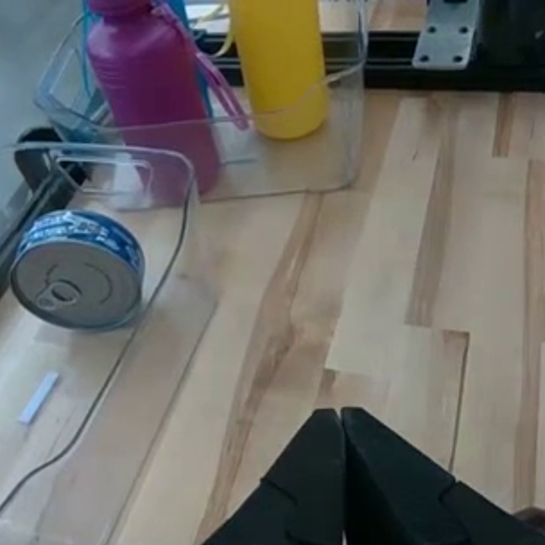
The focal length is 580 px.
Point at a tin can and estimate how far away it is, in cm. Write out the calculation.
Position in the image: (77, 266)
Opposite edges: (14, 263), (142, 276)
Size in the image = √((142 − 14)² + (276 − 263)²) = 129 px
Physical size ≈ 8.1 cm
Distance = focal length × physical size ÷ size in the image = 580 × 8.1 ÷ 129 = 36.4 cm
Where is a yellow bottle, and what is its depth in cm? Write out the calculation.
Position in the image: (276, 29)
Opposite edges: (243, 71), (323, 63)
Size in the image = √((323 − 243)² + (71 − 63)²) = 80 px
Physical size ≈ 6.7 cm
Distance = focal length × physical size ÷ size in the image = 580 × 6.7 ÷ 80 = 48.6 cm
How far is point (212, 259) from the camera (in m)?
0.455
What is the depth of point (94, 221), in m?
0.374
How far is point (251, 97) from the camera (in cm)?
50.3
